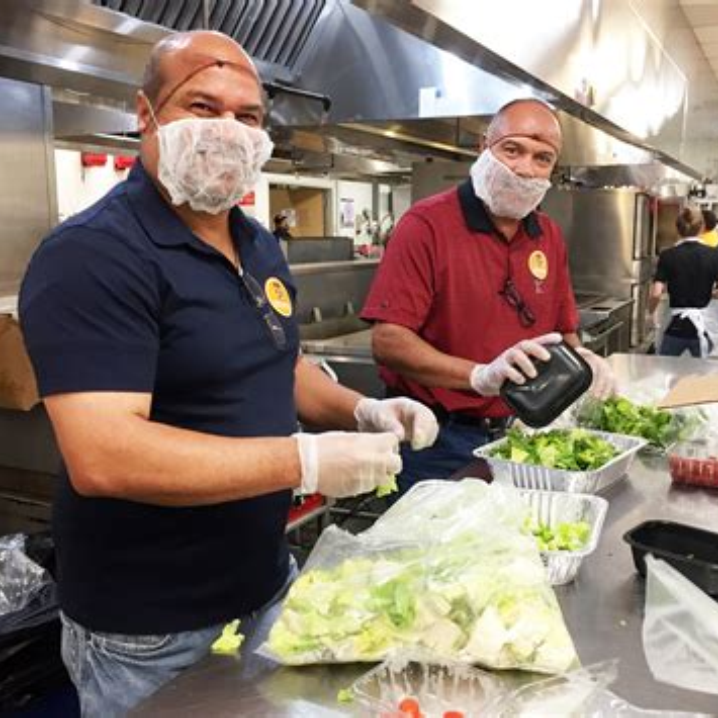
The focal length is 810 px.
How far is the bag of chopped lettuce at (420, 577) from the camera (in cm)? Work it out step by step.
Edges: (260, 648), (578, 658)
Physical size ≈ 37.9 cm
Size in pixels = √((578 - 260)² + (658 - 648)²) = 318 px
Distance from the camera = focal length · physical size / size in pixels = 810 · 37.9 / 318 = 96.5 cm
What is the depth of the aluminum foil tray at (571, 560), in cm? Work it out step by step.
Edges: (557, 491), (557, 586)
Physical size ≈ 16.2 cm
Size in pixels = 586 - 491 = 95 px
Distance from the camera = focal length · physical size / size in pixels = 810 · 16.2 / 95 = 138.1 cm
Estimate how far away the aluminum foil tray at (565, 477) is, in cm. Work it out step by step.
Edges: (474, 454), (633, 461)
Physical size ≈ 30.6 cm
Size in pixels = √((633 - 474)² + (461 - 454)²) = 159 px
Distance from the camera = focal length · physical size / size in pixels = 810 · 30.6 / 159 = 155.9 cm
